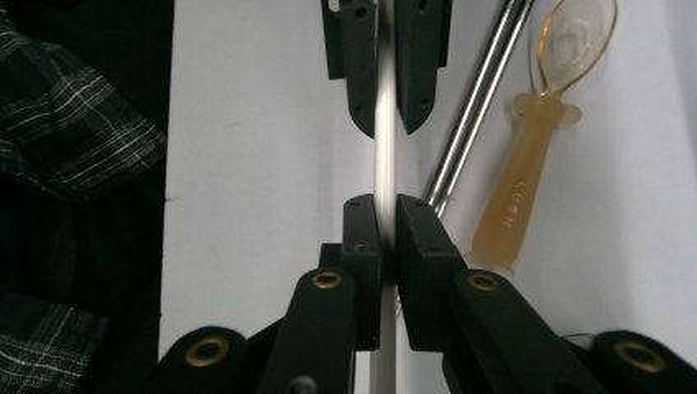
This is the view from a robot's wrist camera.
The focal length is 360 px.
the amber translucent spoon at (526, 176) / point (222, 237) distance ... 13.1cm.
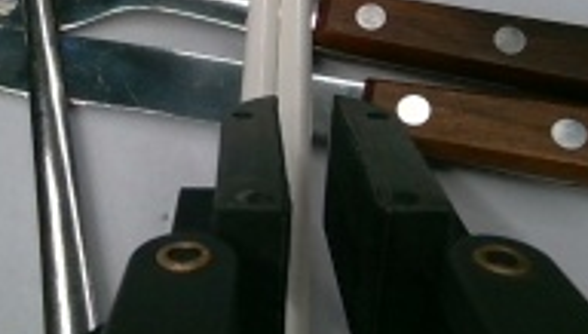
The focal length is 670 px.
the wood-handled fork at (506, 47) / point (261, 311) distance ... 8.1cm.
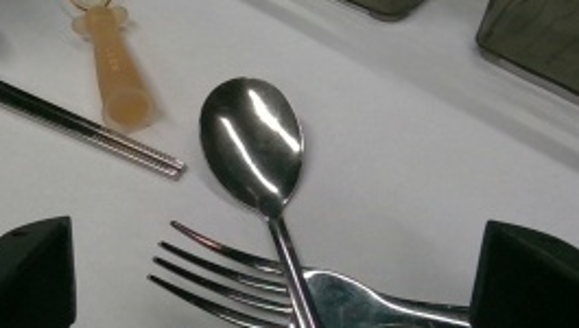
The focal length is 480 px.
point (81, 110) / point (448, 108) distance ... 14.8cm.
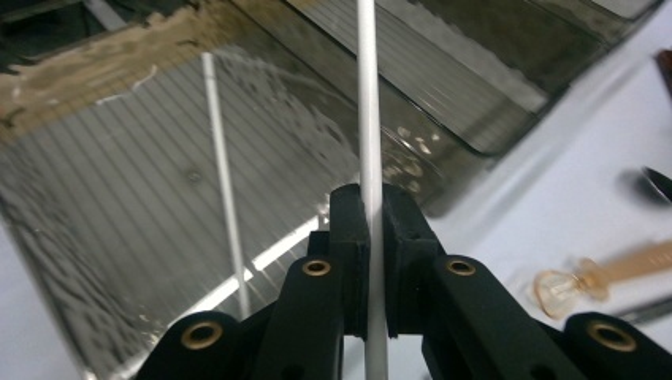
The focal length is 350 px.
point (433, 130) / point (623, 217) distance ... 18.3cm.
